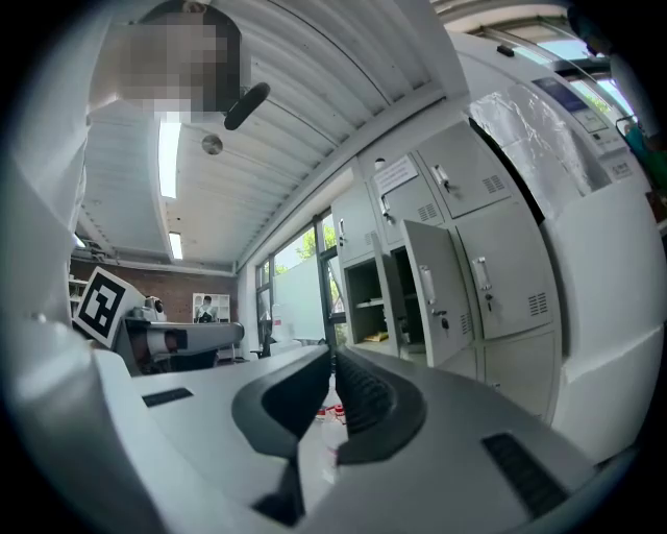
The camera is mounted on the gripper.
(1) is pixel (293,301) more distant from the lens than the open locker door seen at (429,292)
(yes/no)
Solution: Yes.
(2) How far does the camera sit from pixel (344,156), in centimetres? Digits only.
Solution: 155.5
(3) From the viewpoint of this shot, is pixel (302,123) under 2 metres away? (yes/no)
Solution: Yes.
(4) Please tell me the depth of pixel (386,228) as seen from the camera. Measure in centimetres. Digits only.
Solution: 72.1
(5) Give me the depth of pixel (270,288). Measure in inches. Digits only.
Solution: 130.4
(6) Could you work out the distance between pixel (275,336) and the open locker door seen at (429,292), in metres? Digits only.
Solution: 1.730
